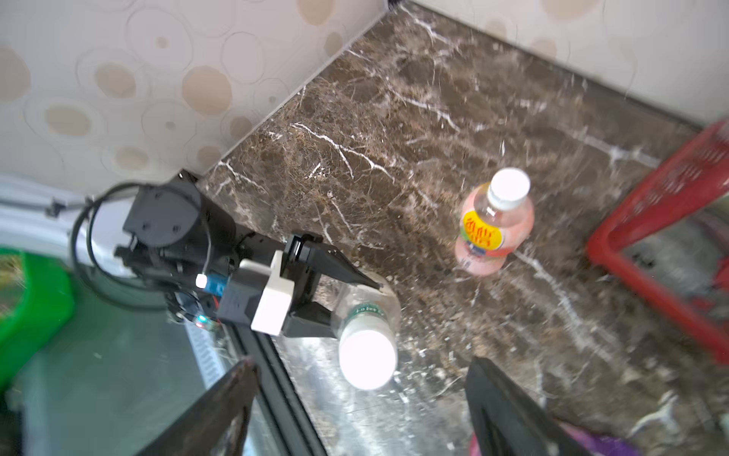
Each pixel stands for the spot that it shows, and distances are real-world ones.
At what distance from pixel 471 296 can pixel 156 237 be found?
1.274 ft

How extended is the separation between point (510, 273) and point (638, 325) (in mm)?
151

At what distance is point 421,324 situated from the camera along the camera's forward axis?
0.390 m

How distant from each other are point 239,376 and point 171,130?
70.8cm

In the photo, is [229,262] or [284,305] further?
[229,262]

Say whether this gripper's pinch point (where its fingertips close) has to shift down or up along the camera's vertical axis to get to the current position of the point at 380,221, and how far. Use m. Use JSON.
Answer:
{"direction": "up", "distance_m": 0.060}

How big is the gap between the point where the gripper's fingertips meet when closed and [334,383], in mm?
348

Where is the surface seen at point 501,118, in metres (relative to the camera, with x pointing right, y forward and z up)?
(0.259, 0.478, 0.190)

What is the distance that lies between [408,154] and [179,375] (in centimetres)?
57.5

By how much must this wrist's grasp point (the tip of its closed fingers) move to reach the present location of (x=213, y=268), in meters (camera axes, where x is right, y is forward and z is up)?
(-0.155, 0.167, 0.011)

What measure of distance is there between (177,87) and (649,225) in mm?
814

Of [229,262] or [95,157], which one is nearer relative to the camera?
[229,262]

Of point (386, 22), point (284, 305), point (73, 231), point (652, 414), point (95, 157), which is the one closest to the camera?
point (284, 305)

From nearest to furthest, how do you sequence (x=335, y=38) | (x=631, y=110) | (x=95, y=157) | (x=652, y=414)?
(x=652, y=414), (x=631, y=110), (x=95, y=157), (x=335, y=38)

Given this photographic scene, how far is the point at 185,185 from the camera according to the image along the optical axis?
22.5 centimetres

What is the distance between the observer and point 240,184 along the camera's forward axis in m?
0.597

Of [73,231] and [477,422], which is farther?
[73,231]

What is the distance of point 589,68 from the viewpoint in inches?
18.87

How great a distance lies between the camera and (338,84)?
62.9cm

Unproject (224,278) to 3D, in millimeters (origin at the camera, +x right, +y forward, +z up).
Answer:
(-107, 195, -37)

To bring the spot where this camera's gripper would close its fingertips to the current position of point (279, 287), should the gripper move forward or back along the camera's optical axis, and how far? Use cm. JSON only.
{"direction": "forward", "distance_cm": 9.4}

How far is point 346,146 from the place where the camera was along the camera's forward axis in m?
0.552

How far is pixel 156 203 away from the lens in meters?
0.221

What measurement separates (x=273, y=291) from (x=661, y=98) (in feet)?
2.160

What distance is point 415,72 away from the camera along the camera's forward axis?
575mm

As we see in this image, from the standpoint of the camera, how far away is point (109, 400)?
0.485 m

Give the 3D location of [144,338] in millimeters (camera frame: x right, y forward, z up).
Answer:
(-443, 514, -209)
